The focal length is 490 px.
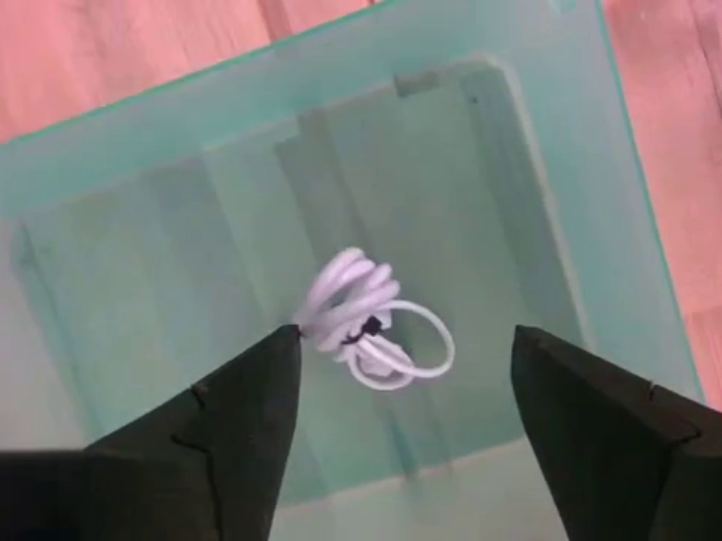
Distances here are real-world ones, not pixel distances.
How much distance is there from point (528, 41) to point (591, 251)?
93 millimetres

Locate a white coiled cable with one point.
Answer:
(369, 322)

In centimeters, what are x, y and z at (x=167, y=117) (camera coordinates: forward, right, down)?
(21.2, -8.3, -6.6)

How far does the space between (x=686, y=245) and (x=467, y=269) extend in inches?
3.80

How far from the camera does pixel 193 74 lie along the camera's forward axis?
0.209 meters

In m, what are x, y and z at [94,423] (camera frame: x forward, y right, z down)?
(0.235, -0.128, 0.073)

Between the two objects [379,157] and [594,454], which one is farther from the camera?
[379,157]

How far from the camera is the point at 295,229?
0.216m

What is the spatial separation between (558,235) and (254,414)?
17.7cm

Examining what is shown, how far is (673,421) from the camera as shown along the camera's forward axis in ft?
0.213

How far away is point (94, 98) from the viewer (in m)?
0.213

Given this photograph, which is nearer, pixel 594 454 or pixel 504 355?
pixel 594 454

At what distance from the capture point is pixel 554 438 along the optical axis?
88 mm

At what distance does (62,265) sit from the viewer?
0.224 m

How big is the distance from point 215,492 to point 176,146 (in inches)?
7.25

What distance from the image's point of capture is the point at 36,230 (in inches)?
8.74

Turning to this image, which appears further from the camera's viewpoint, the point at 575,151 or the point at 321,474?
the point at 321,474

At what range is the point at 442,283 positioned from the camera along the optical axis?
0.715 ft
